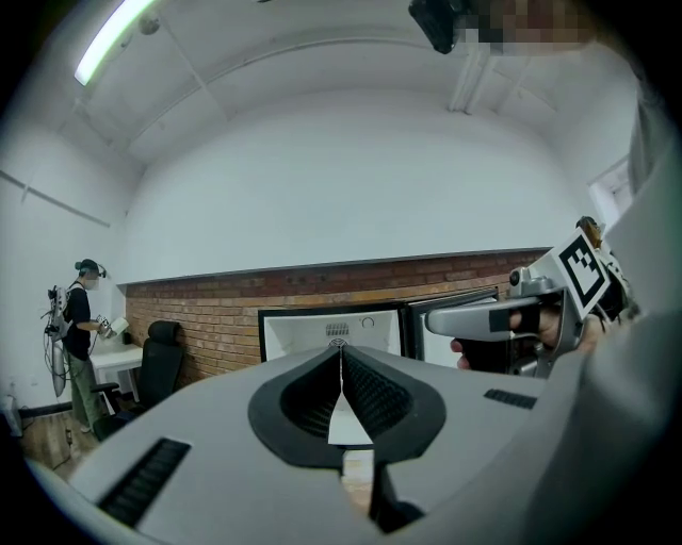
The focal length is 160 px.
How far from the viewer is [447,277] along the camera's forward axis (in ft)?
2.655

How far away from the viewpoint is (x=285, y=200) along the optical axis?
2.636 ft

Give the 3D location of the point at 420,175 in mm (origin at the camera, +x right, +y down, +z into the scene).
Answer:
(453, -528, 772)

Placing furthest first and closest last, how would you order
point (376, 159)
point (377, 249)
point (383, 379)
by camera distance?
point (376, 159) → point (377, 249) → point (383, 379)

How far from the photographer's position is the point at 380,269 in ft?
2.775

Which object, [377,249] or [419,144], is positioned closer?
[377,249]

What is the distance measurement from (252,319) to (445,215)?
47.88 inches

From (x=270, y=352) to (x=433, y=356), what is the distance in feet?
1.456

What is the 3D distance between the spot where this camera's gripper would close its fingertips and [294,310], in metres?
0.342

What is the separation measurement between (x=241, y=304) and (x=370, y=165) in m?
1.109

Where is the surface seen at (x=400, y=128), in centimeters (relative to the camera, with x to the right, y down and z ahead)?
(41.2, -95.9, 84.7)

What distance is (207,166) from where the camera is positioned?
940 mm

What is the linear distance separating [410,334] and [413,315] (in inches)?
1.85

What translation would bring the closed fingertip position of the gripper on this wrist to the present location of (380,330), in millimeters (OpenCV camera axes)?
(149, 181, 467)

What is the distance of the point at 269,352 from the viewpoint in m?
0.415

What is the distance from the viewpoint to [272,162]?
86.5 centimetres

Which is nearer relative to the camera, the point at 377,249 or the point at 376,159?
the point at 377,249

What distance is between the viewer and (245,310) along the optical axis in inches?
34.06

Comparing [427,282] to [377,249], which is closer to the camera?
[377,249]

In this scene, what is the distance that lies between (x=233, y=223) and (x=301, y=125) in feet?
2.787

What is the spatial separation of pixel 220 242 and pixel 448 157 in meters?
1.490

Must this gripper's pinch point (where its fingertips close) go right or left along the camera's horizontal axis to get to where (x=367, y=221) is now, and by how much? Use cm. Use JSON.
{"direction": "right", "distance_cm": 12.4}

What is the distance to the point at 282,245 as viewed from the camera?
0.761 metres

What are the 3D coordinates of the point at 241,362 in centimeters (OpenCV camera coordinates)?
(-59.4, 56.9, 80.6)

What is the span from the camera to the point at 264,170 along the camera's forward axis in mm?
858

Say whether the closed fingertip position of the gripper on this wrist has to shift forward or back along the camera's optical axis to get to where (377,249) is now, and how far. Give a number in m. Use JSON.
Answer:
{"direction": "forward", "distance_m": 0.611}

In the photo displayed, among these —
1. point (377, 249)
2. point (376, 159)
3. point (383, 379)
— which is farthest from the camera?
point (376, 159)
